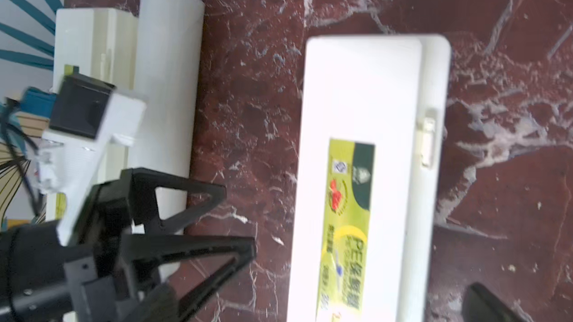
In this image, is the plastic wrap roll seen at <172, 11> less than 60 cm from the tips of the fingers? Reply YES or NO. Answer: YES
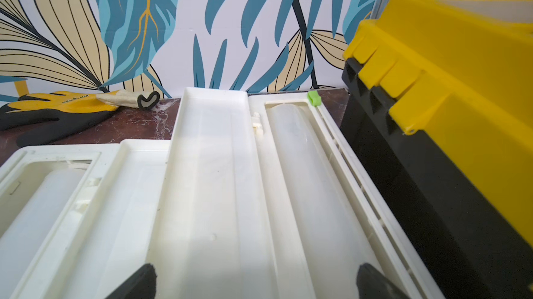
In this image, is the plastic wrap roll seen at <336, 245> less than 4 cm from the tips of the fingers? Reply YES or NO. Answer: NO
